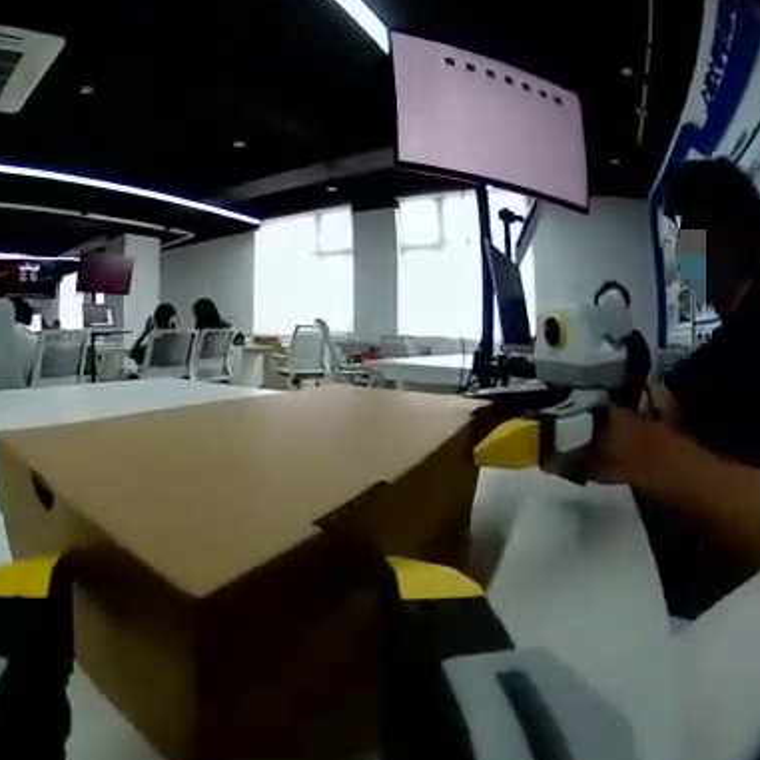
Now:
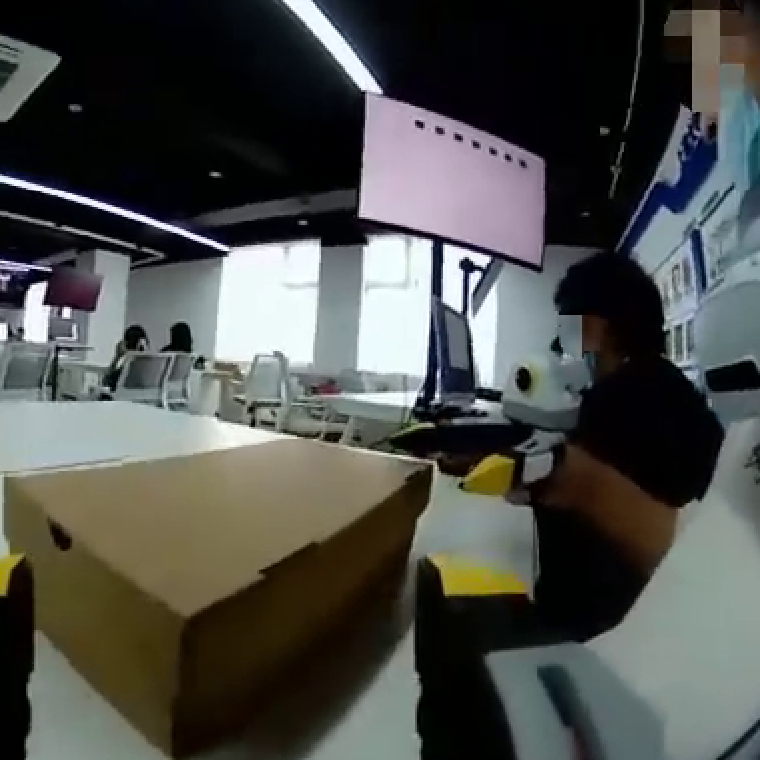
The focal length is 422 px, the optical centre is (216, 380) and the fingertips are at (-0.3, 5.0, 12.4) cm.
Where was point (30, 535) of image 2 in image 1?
[21, 501]
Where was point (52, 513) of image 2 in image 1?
[36, 466]
